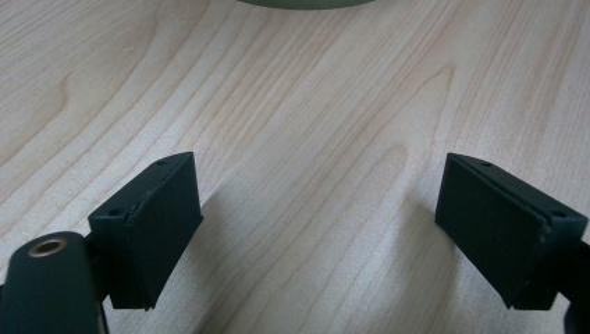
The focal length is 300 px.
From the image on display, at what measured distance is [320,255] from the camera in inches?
3.76

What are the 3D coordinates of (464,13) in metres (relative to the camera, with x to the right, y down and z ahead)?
(0.082, -0.075, 0.145)

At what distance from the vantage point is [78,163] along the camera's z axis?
0.110 meters

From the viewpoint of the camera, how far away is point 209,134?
0.377ft

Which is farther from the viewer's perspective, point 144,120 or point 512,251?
point 144,120

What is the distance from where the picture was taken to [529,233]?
61 millimetres

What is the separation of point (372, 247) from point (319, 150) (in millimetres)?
38

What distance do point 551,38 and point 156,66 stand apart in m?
0.179

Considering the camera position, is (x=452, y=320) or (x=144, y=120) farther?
(x=144, y=120)

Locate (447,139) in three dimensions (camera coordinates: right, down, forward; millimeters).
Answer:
(58, -10, 114)

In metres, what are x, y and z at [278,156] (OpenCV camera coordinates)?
(-0.006, -0.004, 0.111)

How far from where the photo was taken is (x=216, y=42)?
13.6 cm

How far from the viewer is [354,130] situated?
0.380ft

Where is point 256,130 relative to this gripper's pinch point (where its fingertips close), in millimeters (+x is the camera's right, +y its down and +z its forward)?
(-24, -22, 2)

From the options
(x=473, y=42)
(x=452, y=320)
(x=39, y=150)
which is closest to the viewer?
(x=452, y=320)

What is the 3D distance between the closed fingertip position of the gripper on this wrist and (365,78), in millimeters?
51

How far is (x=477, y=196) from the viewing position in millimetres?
75

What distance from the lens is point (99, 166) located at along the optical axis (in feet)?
0.358

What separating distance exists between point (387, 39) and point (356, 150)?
61mm

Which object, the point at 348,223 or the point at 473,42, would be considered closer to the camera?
the point at 348,223

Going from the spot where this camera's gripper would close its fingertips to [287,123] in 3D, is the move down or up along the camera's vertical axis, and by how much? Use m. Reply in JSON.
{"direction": "up", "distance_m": 0.024}

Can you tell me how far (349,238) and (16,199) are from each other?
11.5cm

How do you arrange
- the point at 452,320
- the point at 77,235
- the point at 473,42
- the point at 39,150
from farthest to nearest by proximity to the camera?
the point at 473,42 → the point at 39,150 → the point at 452,320 → the point at 77,235

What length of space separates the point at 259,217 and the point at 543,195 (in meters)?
0.076

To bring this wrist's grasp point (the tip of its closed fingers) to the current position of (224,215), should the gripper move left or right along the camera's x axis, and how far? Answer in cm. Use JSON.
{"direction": "left", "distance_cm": 3.3}

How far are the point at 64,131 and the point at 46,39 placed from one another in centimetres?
5.5

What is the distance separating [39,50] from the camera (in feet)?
0.439
